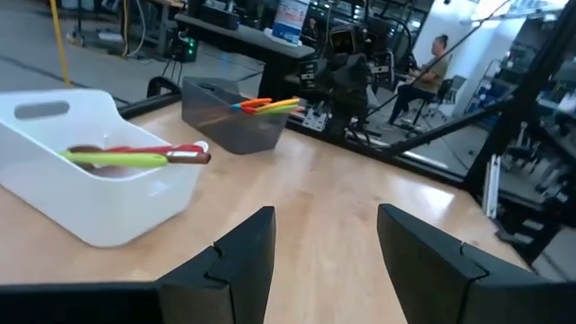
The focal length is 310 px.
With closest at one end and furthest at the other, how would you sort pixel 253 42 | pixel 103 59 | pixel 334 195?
pixel 334 195
pixel 253 42
pixel 103 59

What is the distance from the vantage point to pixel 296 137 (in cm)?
72.4

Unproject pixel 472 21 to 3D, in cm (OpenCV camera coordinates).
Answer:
(256.4, -195.4, 413.4)

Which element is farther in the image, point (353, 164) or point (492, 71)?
point (492, 71)

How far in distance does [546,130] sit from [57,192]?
1.037 meters

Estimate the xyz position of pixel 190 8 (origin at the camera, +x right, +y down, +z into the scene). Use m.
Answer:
(-0.351, -0.550, 1.100)

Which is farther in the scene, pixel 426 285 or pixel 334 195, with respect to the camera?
pixel 334 195

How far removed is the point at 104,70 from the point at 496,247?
3945 millimetres

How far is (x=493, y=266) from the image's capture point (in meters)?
0.061

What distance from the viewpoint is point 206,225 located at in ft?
1.156

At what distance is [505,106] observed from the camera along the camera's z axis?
0.653 m

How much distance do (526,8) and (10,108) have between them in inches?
211.44

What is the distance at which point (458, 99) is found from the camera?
15.111 ft

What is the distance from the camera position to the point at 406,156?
769 mm

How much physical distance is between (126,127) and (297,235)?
10.34 inches

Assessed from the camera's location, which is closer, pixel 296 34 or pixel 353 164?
pixel 353 164

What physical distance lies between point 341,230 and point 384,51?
32.3 cm

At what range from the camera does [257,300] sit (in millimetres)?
78

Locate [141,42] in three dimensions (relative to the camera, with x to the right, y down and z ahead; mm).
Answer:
(-2089, -1707, 4374)

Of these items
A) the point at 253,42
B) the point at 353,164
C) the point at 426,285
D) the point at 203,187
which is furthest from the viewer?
the point at 253,42

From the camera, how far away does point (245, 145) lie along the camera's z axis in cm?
54.2

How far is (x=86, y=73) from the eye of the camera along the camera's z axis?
316.0 centimetres

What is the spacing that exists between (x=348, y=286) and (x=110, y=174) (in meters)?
0.311
